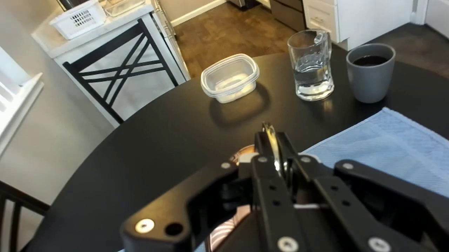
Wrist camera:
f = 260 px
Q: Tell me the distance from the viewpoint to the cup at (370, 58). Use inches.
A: It's roughly 22.6 inches from the lens.
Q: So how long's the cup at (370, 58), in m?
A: About 0.131 meters, I think.
